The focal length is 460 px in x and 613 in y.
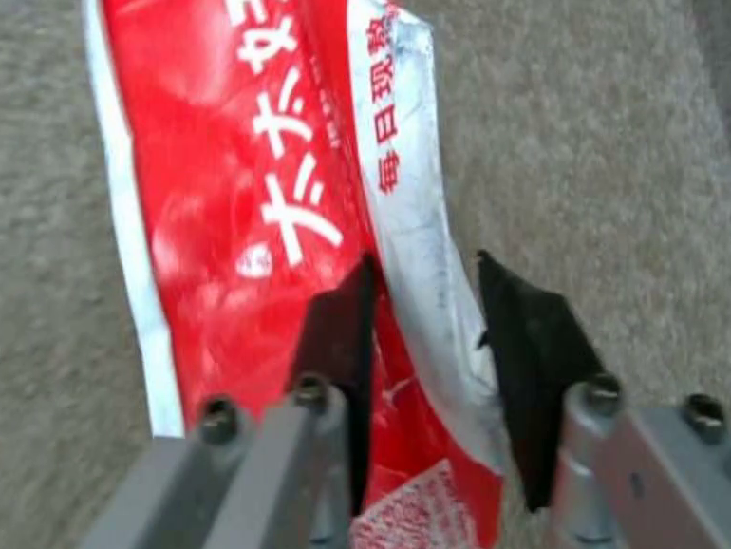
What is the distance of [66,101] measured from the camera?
0.139m

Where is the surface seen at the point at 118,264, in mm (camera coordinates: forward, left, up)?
(130, 68, 2)

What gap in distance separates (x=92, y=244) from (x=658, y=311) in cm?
20.3

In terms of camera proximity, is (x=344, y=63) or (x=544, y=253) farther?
(x=544, y=253)

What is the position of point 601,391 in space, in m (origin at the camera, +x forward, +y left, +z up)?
(0.080, -0.042, -0.016)

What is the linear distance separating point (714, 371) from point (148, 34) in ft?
0.746

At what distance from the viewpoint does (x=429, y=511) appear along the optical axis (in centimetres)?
11.4

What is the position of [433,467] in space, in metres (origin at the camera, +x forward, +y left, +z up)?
(0.115, -0.017, -0.037)

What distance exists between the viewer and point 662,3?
0.229 m

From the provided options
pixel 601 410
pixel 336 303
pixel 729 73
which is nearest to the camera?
pixel 601 410

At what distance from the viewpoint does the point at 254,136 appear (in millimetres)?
131

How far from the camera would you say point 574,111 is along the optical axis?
19.3 cm

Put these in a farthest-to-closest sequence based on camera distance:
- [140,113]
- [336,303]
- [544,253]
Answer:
[544,253], [140,113], [336,303]

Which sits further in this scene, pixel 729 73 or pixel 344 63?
pixel 729 73

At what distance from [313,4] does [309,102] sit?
2.1 cm

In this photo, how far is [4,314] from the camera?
12.0 cm

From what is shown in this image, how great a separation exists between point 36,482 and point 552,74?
0.673ft

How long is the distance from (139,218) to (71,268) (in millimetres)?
22

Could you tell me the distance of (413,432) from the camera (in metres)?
0.116

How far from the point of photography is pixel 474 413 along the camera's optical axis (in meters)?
0.111

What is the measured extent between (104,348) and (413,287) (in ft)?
0.269

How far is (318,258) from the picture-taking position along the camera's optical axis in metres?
0.122

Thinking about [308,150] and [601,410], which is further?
[308,150]
